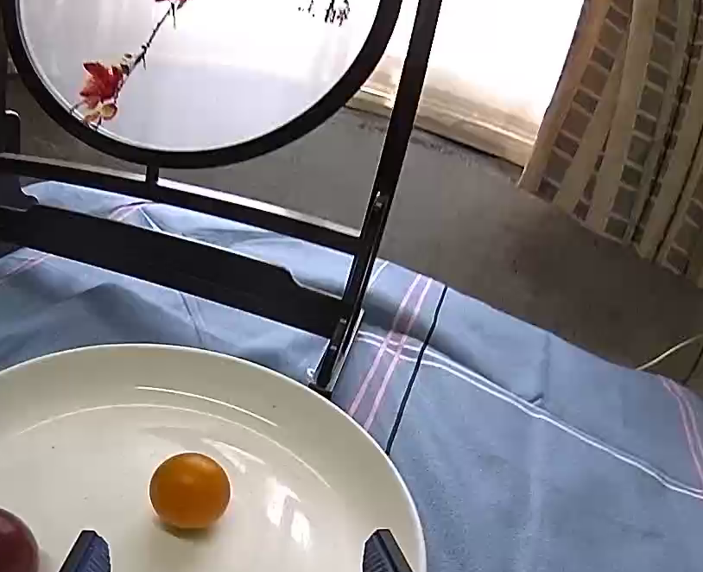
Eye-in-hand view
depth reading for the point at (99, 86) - 35.2 centimetres.
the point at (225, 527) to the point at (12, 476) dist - 11.6 centimetres.
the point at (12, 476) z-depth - 21.7 centimetres.
